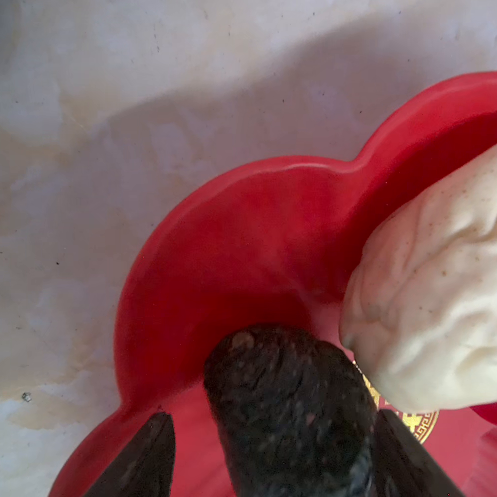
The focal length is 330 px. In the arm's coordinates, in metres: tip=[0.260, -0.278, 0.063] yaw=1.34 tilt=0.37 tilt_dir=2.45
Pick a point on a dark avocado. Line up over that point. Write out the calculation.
Dark avocado: at (288, 396)
Spot straight below the gripper: (268, 433)
Offset right in the picture ≈ 0.006 m
Offset up in the picture ≈ 0.009 m
Picture right, in the arm's axes = (cos(yaw), sin(yaw)) = (cos(1.34), sin(1.34)) = (0.229, 0.973)
Picture up, in the arm's axes = (-sin(yaw), cos(yaw)) = (-0.973, 0.229)
Move = offset right · picture right + offset up · picture up = 0.006 · (0.229, 0.973) + 0.009 · (-0.973, 0.229) = (-0.007, 0.008) m
Target = tip + move = (0.260, -0.278) + (-0.007, 0.008) = (0.253, -0.270) m
Length of the move = √((-0.007)² + 0.008²) = 0.011 m
Lined up to begin with (within 0.02 m)? 0.011 < 0.02, so yes
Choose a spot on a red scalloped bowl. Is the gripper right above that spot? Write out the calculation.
Red scalloped bowl: at (252, 253)
Spot straight below the gripper: (268, 433)
Offset right in the picture ≈ -0.003 m
Offset up in the picture ≈ 0.047 m
Picture right, in the arm's axes = (cos(yaw), sin(yaw)) = (cos(1.34), sin(1.34)) = (0.229, 0.973)
Picture up, in the arm's axes = (-sin(yaw), cos(yaw)) = (-0.973, 0.229)
Move = offset right · picture right + offset up · picture up = -0.003 · (0.229, 0.973) + 0.047 · (-0.973, 0.229) = (-0.046, 0.008) m
Target = tip + move = (0.260, -0.278) + (-0.046, 0.008) = (0.214, -0.270) m
Length of the move = √((-0.046)² + 0.008²) = 0.047 m
Lined up (within 0.02 m)? 0.047 ≥ 0.02, so no
